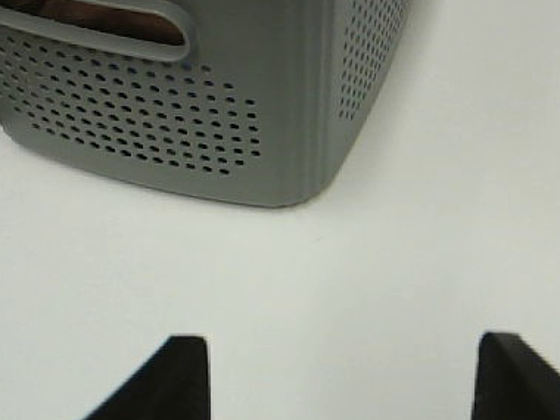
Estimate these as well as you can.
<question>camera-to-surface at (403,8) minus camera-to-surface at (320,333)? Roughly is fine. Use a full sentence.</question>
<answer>The depth gap between the surface at (320,333) and the farther surface at (403,8) is 107mm.</answer>
